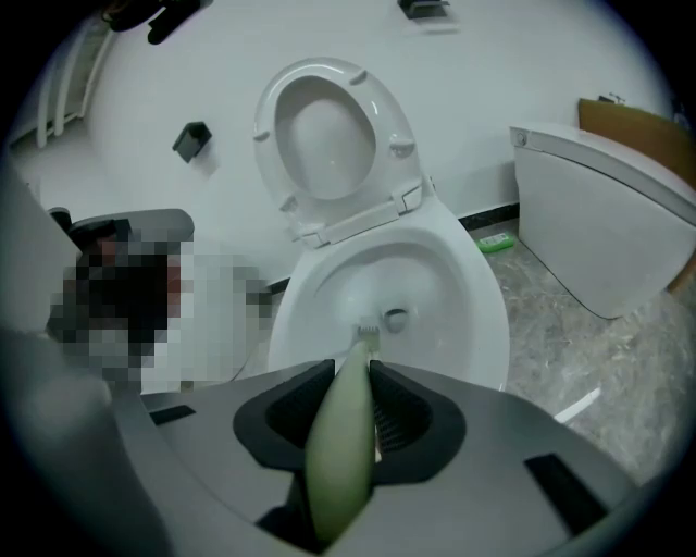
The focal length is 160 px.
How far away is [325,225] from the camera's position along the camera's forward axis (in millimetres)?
387

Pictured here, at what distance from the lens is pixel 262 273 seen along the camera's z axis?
3.596ft

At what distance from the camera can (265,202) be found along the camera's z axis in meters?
0.73

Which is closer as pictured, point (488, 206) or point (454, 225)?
point (454, 225)

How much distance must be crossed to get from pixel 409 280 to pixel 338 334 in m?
0.23

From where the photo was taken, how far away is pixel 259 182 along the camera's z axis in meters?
0.65

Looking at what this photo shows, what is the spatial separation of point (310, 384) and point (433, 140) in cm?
84.2

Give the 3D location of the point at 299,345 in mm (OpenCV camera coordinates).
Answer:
(-89, 110, 262)

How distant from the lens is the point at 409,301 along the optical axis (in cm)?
42.5

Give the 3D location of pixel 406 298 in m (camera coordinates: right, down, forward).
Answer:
(0.149, 0.047, 0.431)

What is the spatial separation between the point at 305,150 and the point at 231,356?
1023 millimetres

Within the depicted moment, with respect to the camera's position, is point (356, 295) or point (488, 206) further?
point (488, 206)

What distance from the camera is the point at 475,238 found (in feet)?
2.25

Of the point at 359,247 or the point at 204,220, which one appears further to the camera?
the point at 204,220

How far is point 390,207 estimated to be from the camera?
1.070 ft

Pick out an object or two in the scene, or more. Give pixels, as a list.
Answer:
- brush handle (343, 435)

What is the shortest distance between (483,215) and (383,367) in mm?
964

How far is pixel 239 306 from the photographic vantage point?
2.769ft
